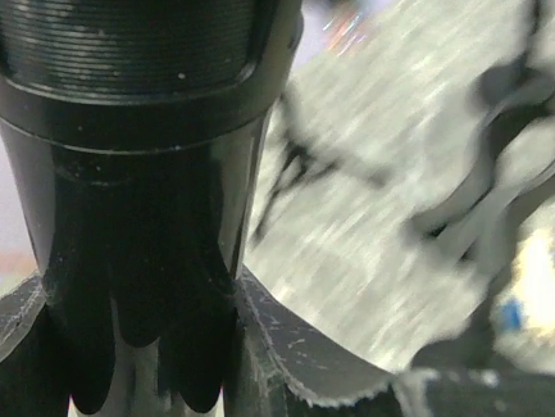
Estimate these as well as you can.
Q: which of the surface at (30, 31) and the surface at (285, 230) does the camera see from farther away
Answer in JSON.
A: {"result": "surface at (285, 230)"}
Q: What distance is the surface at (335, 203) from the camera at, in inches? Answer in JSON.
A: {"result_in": 27.3}
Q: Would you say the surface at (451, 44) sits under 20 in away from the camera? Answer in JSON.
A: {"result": false}
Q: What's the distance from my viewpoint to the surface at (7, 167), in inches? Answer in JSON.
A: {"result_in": 25.8}
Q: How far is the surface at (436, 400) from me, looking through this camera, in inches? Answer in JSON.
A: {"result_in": 1.5}
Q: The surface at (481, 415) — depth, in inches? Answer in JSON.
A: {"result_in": 1.4}
